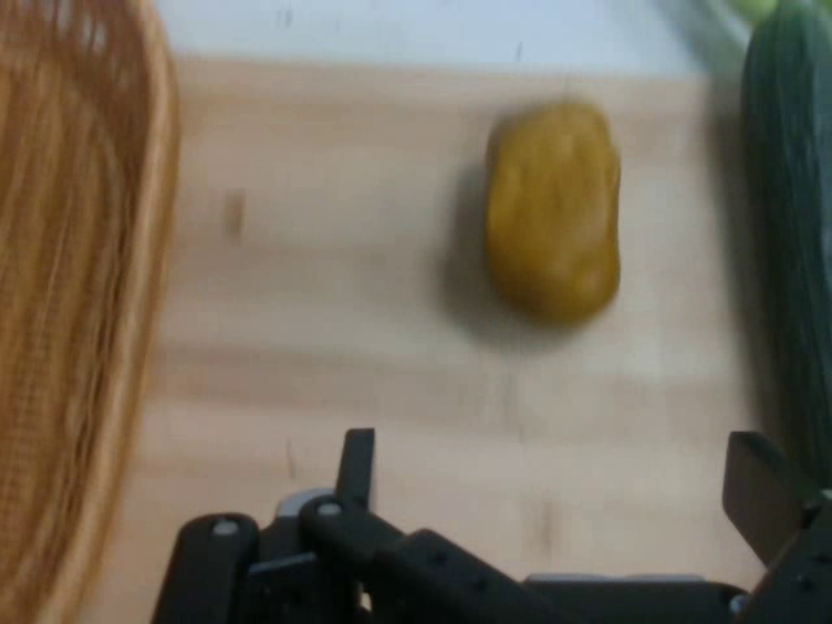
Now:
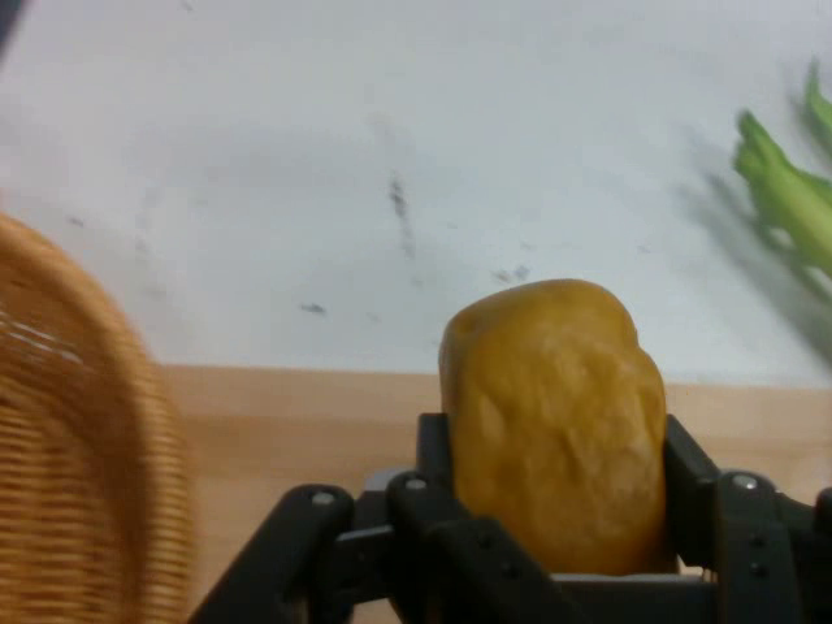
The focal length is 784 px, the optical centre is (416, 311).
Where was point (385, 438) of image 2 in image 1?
[328, 117]
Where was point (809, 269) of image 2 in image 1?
out of view
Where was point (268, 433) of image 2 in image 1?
[233, 111]
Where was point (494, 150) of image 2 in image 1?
out of view
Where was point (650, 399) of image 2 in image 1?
moved
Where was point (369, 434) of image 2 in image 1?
[316, 114]
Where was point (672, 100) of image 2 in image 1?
out of view
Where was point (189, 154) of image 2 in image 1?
out of view
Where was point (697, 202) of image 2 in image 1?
out of view
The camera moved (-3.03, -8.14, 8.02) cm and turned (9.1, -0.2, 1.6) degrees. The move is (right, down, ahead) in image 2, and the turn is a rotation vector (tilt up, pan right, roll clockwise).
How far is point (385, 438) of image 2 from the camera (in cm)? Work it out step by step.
Same point in image 1: (328, 117)
Lens distortion: small
Without the rotation = (328, 117) rotated by (-9.1, 0.2, -1.6) degrees = (329, 248)
Parallax in y = 248 - 438 = -190 px
Pixels from centre = 248 - 311 = -63 px
Depth = (focal length × move down - pixels from centre × move ahead) / parallax = (784 × (-8.14) - (-63) × 8.02) / (-190) = (-6381.76 - (-505.26)) / (-190) = -5876.5 / (-190) = 30.9 cm
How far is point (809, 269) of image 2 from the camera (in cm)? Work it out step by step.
Same point in image 1: out of view, so can't triangulate
Depth by eye ≈ 34.0 cm
